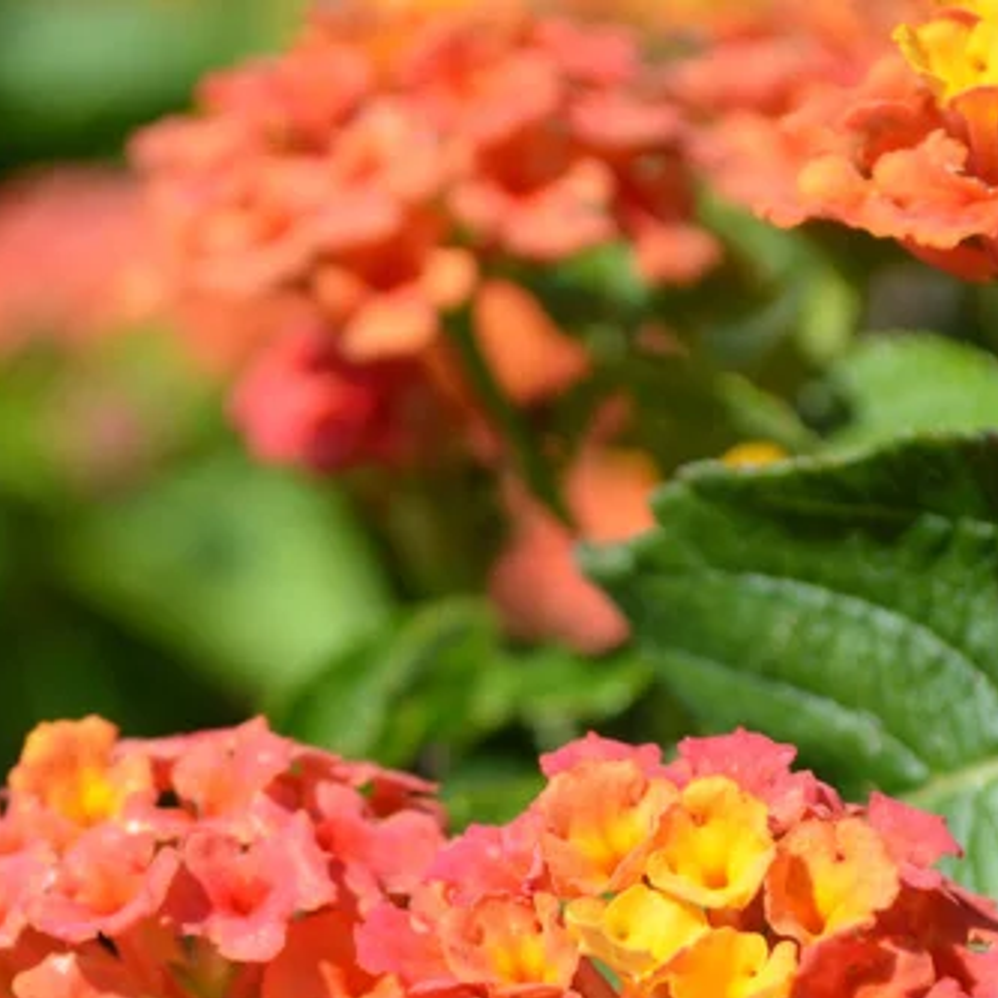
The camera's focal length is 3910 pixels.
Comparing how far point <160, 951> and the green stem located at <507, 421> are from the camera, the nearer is point <160, 951>.
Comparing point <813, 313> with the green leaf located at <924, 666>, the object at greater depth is point <813, 313>.
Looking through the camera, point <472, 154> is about 20.9 centimeters away.
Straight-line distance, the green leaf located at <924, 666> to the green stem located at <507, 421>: 4.5 centimeters.
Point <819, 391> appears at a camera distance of 22.6 centimeters.
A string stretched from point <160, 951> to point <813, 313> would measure 8.4 centimeters.
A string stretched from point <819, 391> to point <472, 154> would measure 2.8 centimeters.
